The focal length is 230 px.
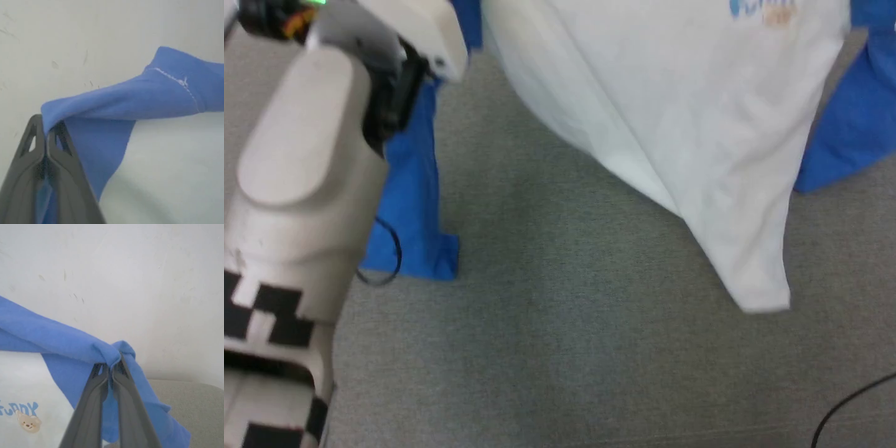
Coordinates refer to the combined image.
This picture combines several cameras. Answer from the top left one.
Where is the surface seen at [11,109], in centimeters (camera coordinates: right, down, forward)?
(-18.0, -0.1, 39.8)

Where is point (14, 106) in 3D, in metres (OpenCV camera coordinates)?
(-0.174, -0.007, 0.397)

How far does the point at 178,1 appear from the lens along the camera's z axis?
464mm

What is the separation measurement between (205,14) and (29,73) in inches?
14.72

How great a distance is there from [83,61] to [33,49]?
97 mm

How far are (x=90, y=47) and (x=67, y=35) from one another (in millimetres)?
51

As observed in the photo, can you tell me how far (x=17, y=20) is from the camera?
33.5cm

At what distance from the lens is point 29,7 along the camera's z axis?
33.6 centimetres

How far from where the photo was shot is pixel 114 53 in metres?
0.45

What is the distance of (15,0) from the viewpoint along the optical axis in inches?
12.64

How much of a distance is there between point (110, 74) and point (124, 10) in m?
0.12

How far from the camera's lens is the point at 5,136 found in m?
0.41

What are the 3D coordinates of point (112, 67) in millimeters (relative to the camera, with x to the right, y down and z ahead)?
(0, -86, 460)

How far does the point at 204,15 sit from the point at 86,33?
25.6cm

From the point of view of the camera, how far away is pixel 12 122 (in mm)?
410

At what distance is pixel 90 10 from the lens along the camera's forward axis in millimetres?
387

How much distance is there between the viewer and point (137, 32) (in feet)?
1.48
